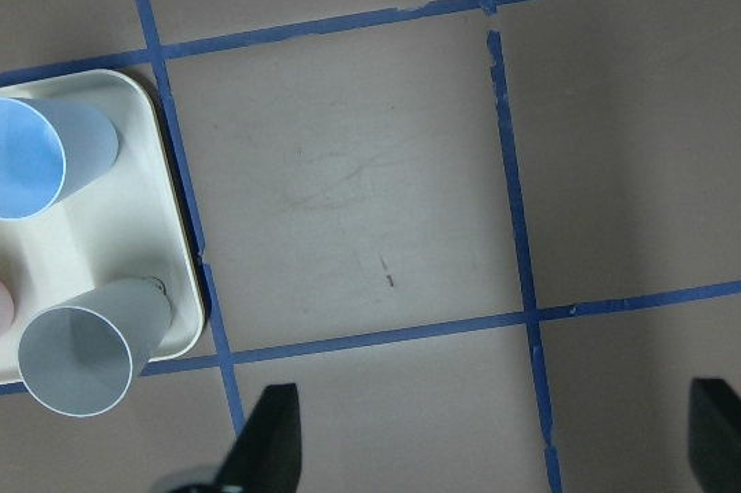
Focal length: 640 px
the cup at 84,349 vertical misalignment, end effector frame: Down by 4.2 in
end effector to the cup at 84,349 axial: 11.2 in
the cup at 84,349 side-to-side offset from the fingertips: Left by 10.6 in
